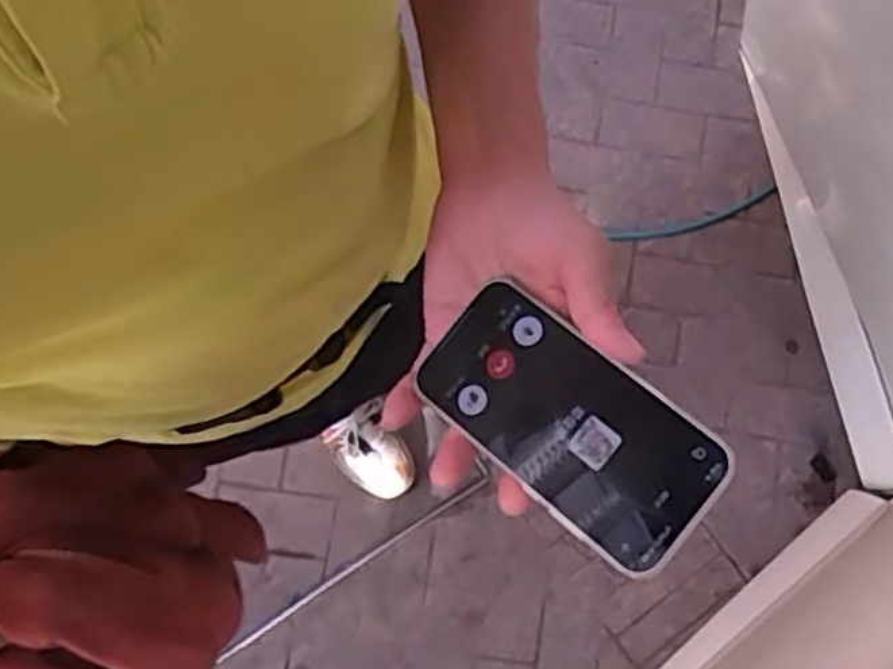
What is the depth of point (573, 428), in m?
0.404
